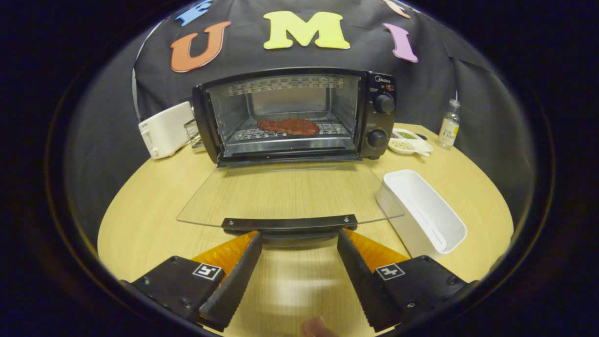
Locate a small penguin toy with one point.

Small penguin toy not found

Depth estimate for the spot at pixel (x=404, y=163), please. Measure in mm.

Approximately 293 millimetres

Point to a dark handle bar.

(x=290, y=222)

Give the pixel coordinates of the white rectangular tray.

(x=424, y=213)

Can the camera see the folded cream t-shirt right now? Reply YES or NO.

NO

